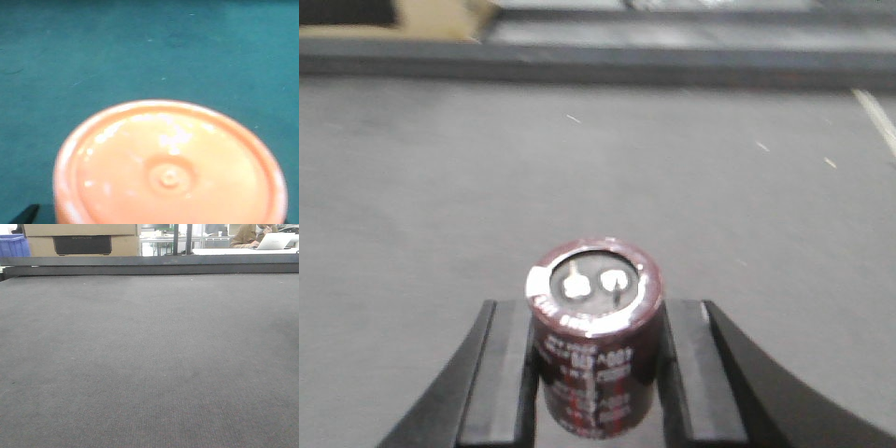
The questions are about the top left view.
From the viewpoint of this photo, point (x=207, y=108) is 0.541m away.
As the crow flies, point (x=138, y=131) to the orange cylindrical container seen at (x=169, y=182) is 0.017m.
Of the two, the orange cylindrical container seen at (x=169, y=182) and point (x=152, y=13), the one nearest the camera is the orange cylindrical container seen at (x=169, y=182).
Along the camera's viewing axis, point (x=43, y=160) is 0.500m out.
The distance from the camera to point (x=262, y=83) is 0.625m.
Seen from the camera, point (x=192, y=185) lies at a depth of 0.085m.
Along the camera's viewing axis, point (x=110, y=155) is 0.090m out.
